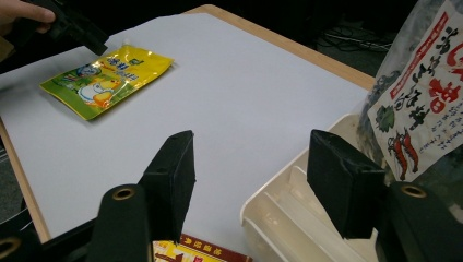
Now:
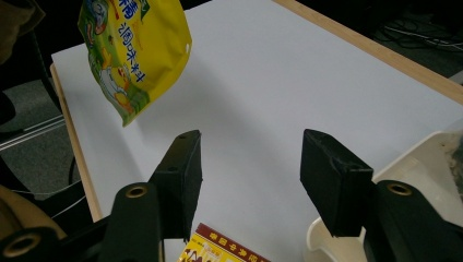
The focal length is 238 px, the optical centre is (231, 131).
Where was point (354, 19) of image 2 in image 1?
[297, 28]
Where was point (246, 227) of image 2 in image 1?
[193, 219]
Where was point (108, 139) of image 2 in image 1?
[54, 157]
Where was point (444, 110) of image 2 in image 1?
[359, 98]
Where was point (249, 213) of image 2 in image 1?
[196, 206]
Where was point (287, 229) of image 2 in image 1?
[231, 215]
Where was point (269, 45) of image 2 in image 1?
[210, 55]
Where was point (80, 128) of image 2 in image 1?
[22, 150]
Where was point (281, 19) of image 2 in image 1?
[220, 31]
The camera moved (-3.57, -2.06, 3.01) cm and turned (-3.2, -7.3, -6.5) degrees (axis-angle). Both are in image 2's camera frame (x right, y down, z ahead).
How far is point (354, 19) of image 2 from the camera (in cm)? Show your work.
In image 1: (297, 28)
Lens distortion: small
Corrected for the turn = (297, 28) rotated by (3.2, 7.3, 6.5) degrees = (346, 17)
Disparity in x = 346 − 354 = -8 px, too small to triangulate
Estimated depth ≈ 144.7 cm
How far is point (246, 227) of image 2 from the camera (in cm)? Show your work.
In image 1: (193, 219)
Lens distortion: small
Corrected for the turn = (193, 219) rotated by (3.2, 7.3, 6.5) degrees = (215, 200)
Disparity in x = 215 − 246 = -31 px
Pixels from centre = 215 − 231 = -16 px
Depth = (focal length × move right − pixels from centre × move ahead) / disparity = (238 × (-3.57) − (-16) × 3.01) / (-31) = (-849.66 − (-48.16)) / (-31) = -801.5 / (-31) = 25.9 cm
